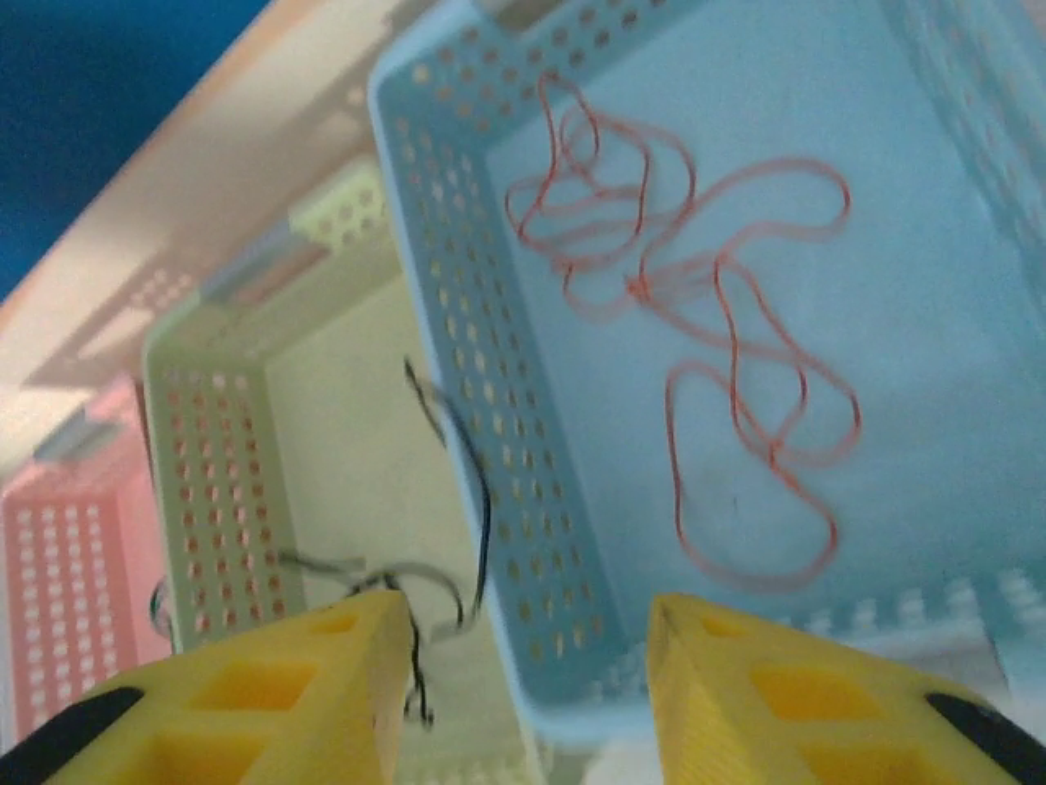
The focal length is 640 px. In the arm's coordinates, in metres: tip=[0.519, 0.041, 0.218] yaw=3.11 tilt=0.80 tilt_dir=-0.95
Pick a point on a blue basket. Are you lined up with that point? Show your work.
Blue basket: pixel (917, 94)
Spot straight below the gripper: (787, 535)
Gap right in the image ~ 0.058 m
Gap up in the image ~ 0.167 m
Image right, in the arm's axes = (cos(yaw), sin(yaw)) = (cos(3.11), sin(3.11)) = (-1.000, 0.032)
Image up, in the arm's axes = (-sin(yaw), cos(yaw)) = (-0.032, -1.000)
Move = gap right * image right + gap up * image up = 0.058 * (-1.000, 0.032) + 0.167 * (-0.032, -1.000) = (-0.063, -0.165) m
New position = tip + move = (0.519, 0.041) + (-0.063, -0.165) = (0.456, -0.124) m
Distance to move = sqrt((-0.063)**2 + (-0.165)**2) = 0.177 m
Lined up (within 0.02 m)? 0.177 >= 0.02, so no
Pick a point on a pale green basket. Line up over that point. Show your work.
Pale green basket: pixel (291, 440)
Spot straight below the gripper: (787, 535)
Gap right in the image ~ -0.307 m
Gap up in the image ~ 0.048 m
Image right, in the arm's axes = (cos(yaw), sin(yaw)) = (cos(3.11), sin(3.11)) = (-1.000, 0.032)
Image up, in the arm's axes = (-sin(yaw), cos(yaw)) = (-0.032, -1.000)
Move = gap right * image right + gap up * image up = -0.307 * (-1.000, 0.032) + 0.048 * (-0.032, -1.000) = (0.305, -0.058) m
New position = tip + move = (0.519, 0.041) + (0.305, -0.058) = (0.824, -0.017) m
Distance to move = sqrt(0.305**2 + (-0.058)**2) = 0.310 m
Already lined up (within 0.02 m)? 0.310 >= 0.02, so no
